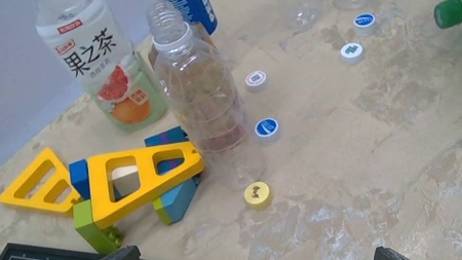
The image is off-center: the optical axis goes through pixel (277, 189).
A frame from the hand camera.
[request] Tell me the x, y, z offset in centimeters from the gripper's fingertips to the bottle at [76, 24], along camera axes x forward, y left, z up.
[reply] (27.7, 20.7, 20.1)
